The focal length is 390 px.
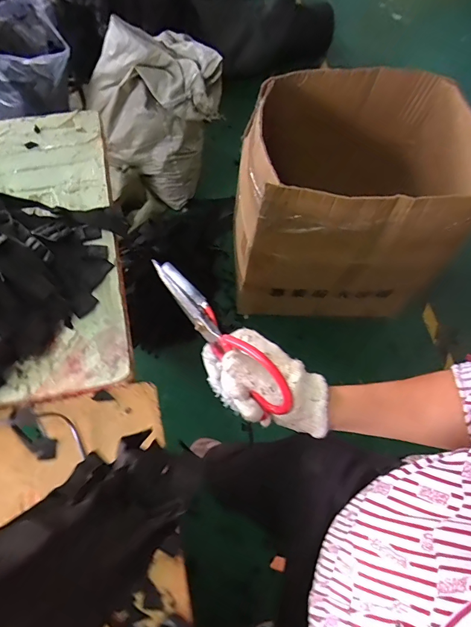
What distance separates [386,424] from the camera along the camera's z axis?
42.0cm

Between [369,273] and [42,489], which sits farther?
[369,273]

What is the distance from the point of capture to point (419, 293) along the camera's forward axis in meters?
1.258

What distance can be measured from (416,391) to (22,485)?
455 millimetres

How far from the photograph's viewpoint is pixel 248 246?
1.026 m

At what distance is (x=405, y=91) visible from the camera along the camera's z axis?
3.250 ft

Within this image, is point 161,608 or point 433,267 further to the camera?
point 433,267

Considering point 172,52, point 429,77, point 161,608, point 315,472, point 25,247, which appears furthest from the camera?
point 172,52

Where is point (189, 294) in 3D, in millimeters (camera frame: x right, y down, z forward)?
(-49, -19, 412)

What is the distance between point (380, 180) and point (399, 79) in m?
0.455

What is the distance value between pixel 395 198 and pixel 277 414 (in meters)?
0.637

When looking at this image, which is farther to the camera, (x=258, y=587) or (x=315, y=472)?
(x=258, y=587)

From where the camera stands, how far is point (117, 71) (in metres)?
1.135

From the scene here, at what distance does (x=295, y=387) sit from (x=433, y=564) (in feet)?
0.578

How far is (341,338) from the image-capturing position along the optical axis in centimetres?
136.6

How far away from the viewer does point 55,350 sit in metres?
0.509

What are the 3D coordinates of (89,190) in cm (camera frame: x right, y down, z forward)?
(-23.4, -19.6, 62.9)

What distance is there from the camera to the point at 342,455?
0.570m

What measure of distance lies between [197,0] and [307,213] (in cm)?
116.2

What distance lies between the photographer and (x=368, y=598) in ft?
0.980

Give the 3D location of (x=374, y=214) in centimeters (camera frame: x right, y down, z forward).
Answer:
(30.4, -21.6, 89.4)

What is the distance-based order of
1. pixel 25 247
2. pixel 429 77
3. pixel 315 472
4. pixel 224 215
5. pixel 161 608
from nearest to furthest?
1. pixel 161 608
2. pixel 25 247
3. pixel 315 472
4. pixel 429 77
5. pixel 224 215

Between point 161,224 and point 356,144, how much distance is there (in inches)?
25.00
